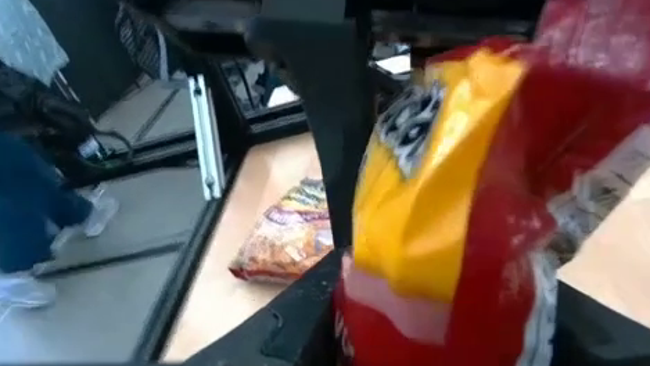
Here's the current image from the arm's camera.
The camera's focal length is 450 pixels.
I want to know how far point 124,234 is from the camera.
Answer:
Around 2.17 metres.
Along the viewing direction, how far away is point 334,341?
Answer:
Around 0.08 metres.
Depth to point 118,254, please.
Answer:
Around 2.05 metres.
For this photo, is point 469,336 or point 17,333 closer to the camera?
Answer:
Point 469,336.
I'm wondering how far point 17,333 is from point 247,197.
Answer:
Around 1.78 metres.
Distance of point 247,197 from the lens?
Answer:
Around 0.51 metres.
